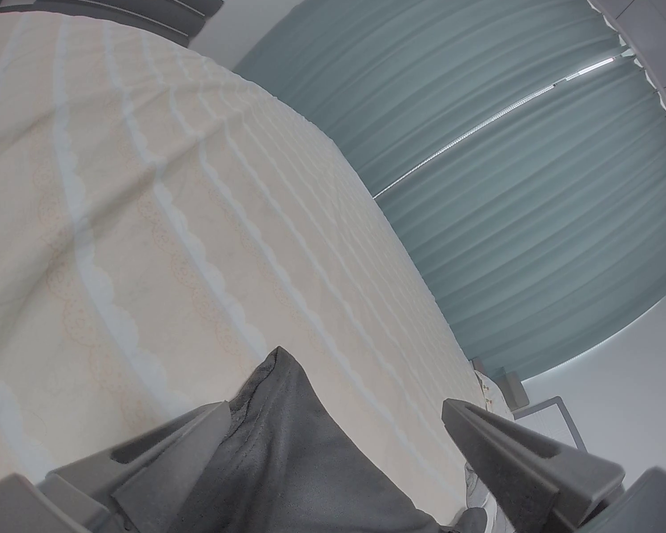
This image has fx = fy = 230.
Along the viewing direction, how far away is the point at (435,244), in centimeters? 135.5cm.
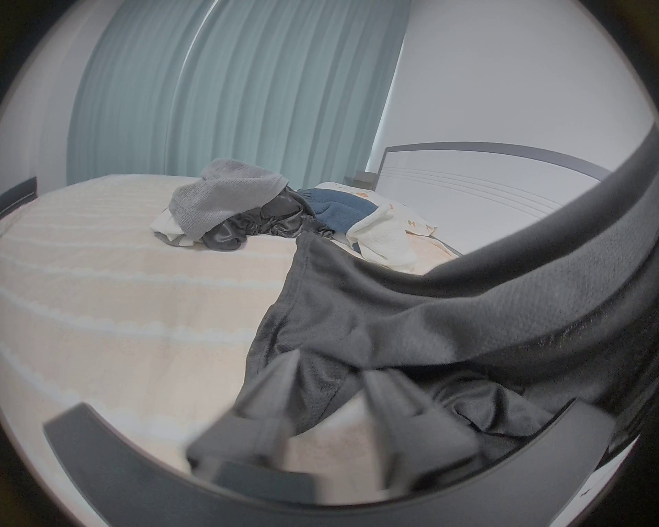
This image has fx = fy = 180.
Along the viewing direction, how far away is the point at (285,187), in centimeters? 33.2cm.
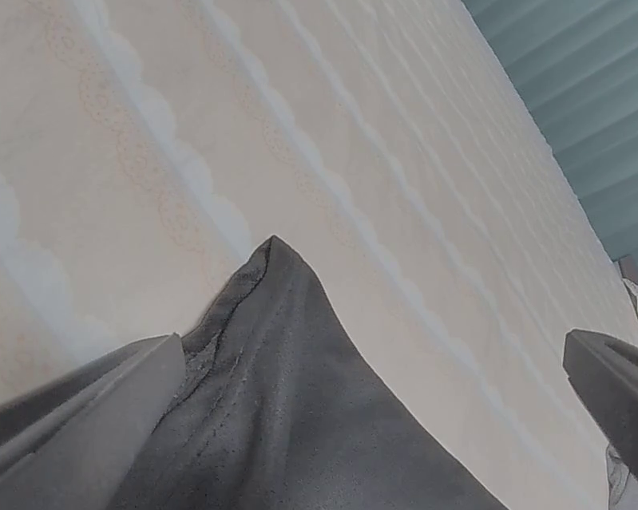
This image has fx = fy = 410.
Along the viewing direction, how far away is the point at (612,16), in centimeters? 95.7cm.
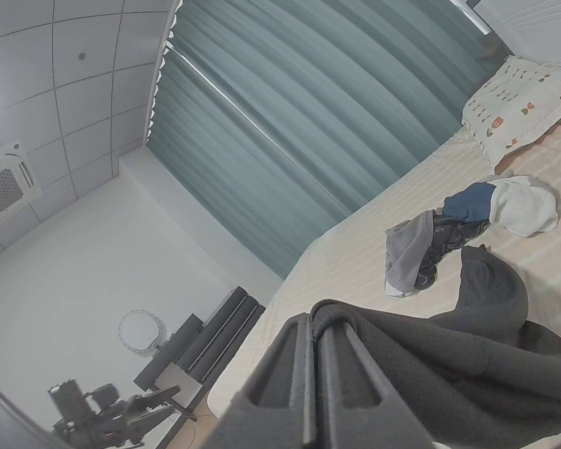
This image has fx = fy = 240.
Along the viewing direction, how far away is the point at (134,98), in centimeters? 236.5cm.
